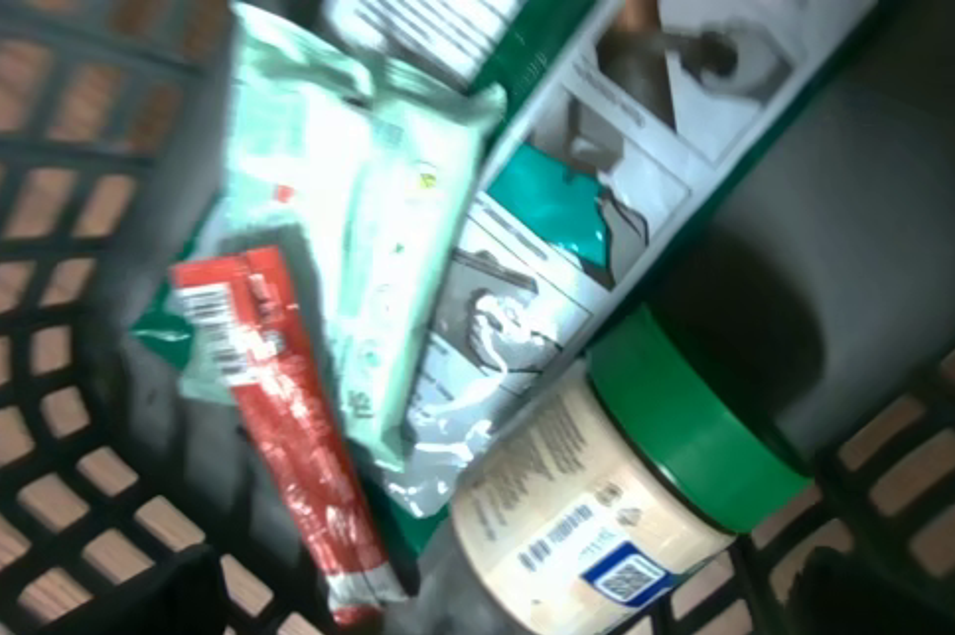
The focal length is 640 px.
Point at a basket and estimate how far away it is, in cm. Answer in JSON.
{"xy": [58, 474], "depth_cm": 22.9}
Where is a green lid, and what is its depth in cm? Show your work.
Position in the image: (725, 470)
Edges: (603, 337), (769, 514)
Size in pixels = √((769 − 603)² + (514 − 337)²) = 243 px
Physical size ≈ 6.1 cm
Distance from the camera = focal length × physical size ÷ size in pixels = 640 × 6.1 ÷ 243 = 16.1 cm
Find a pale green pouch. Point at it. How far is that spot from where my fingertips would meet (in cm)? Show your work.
Where the fingertips would meet: at (497, 582), depth ≈ 9.5 cm
Pale green pouch: at (431, 121), depth ≈ 17.9 cm
Ahead = object depth − fingertip depth = 17.9 − 9.5 = 8.4 cm
Right of the fingertips ≈ -2.0 cm
Down from the fingertips ≈ -10.0 cm
Distance = √(ahead² + right² + down²) = √(8.4² + (-2.0)² + (-10.0)²) = 13.2 cm
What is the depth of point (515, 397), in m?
0.217
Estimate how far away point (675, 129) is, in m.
0.185
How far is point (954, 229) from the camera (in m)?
0.180
